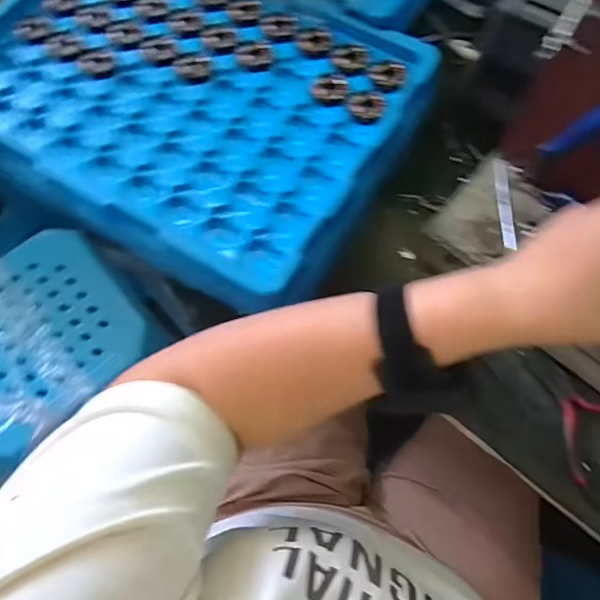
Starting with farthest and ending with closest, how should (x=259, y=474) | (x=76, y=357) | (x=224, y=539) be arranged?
(x=76, y=357) > (x=259, y=474) > (x=224, y=539)

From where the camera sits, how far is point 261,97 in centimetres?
42.0

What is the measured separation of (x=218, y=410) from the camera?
0.28 meters

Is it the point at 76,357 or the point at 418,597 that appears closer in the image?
the point at 418,597

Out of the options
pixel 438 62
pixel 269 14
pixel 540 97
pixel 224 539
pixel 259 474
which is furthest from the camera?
pixel 259 474

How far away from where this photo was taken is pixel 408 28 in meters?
0.43

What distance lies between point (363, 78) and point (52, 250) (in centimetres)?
59.5

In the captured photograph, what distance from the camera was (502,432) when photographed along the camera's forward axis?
367 mm

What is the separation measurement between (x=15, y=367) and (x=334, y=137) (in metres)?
0.59

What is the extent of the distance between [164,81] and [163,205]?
0.12 m

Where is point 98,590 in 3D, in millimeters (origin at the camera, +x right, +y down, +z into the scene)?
(-75, 109, 181)

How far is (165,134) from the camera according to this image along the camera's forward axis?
412 millimetres

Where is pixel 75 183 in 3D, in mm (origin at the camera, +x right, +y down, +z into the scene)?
(-177, -92, 388)

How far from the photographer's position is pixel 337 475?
1.733ft

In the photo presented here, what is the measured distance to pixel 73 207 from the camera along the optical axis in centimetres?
39.2

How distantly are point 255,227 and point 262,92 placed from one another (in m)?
0.13

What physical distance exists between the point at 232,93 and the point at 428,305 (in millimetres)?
276

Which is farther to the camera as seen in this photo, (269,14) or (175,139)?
(269,14)

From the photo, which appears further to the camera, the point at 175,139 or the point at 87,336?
the point at 87,336

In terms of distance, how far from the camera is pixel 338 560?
0.27m

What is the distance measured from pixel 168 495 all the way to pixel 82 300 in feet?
1.95

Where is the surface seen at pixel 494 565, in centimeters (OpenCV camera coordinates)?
(19.1, 26.0, 45.5)

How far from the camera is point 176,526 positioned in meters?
0.22
